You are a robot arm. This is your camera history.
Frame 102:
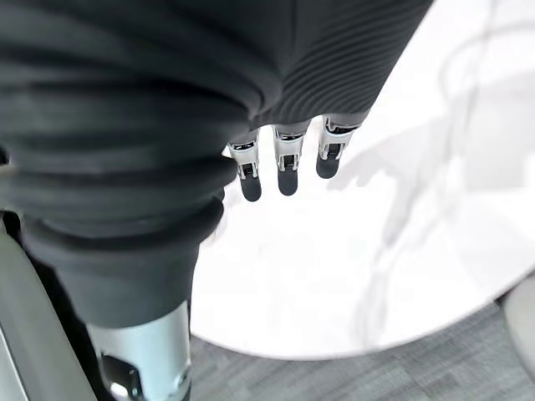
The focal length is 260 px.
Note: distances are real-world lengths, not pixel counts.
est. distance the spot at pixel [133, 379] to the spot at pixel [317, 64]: 10.2 cm
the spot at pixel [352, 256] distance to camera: 26.4 cm
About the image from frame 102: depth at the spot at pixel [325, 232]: 27.2 cm
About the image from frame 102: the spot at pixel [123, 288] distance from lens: 6.1 cm
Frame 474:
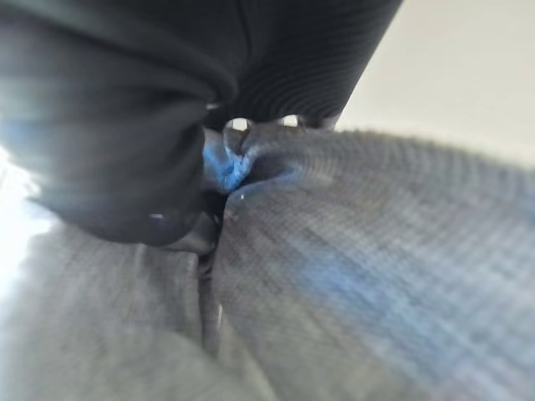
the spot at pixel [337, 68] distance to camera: 9.7 cm
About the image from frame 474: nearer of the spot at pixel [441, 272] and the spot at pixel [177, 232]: The spot at pixel [441, 272]
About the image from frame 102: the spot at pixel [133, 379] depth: 7.6 cm
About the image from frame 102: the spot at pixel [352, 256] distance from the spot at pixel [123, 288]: 24.2 cm
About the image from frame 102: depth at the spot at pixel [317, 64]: 7.2 cm
